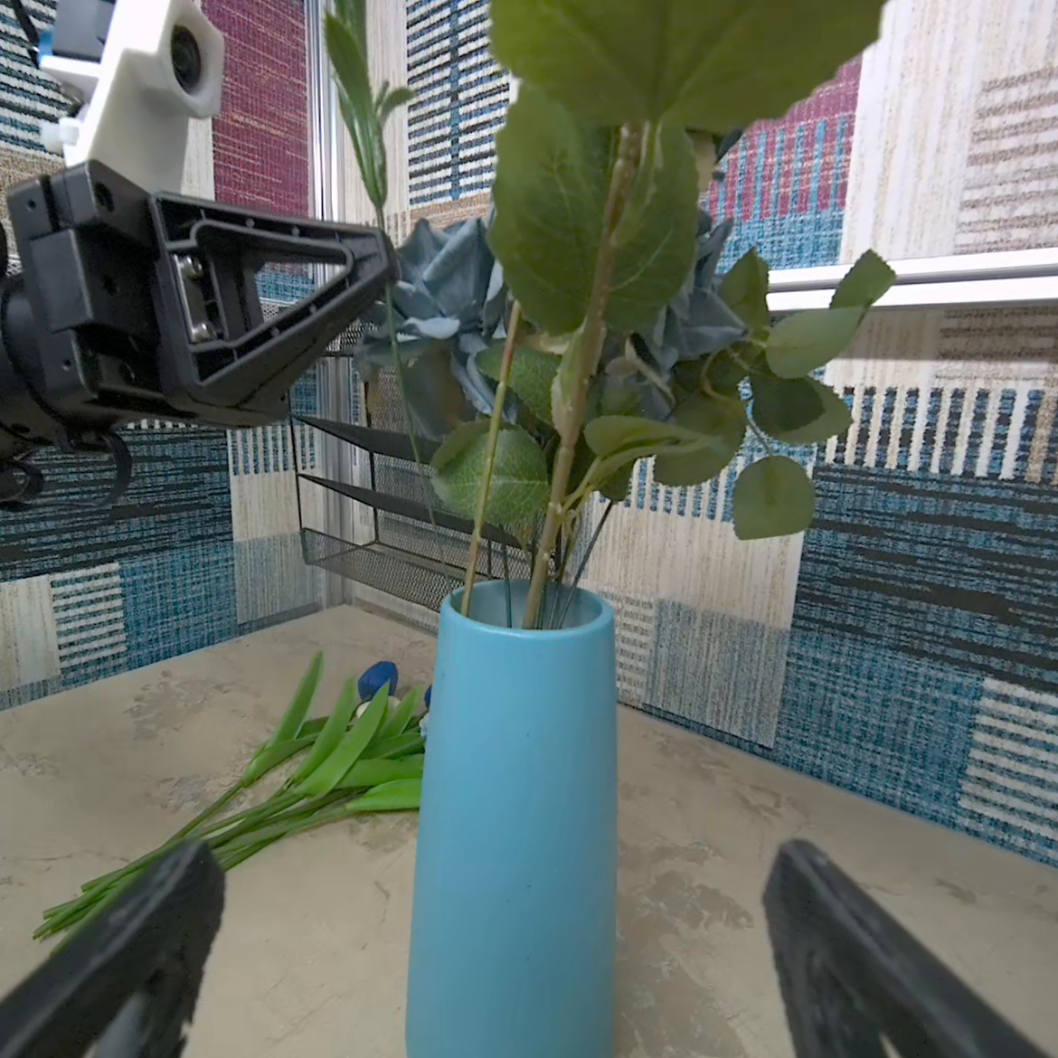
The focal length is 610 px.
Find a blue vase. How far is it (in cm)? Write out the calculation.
Position in the image: (518, 807)
Edges: (418, 831), (617, 836)
Apparent span = sqrt((617 - 418)^2 + (836 - 831)^2) = 199 px
Actual span ≈ 8.1 cm
Depth = focal length * actual span / apparent span = 610 * 8.1 / 199 = 24.8 cm
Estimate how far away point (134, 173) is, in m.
0.225
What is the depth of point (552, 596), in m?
0.244
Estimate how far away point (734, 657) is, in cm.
59.8
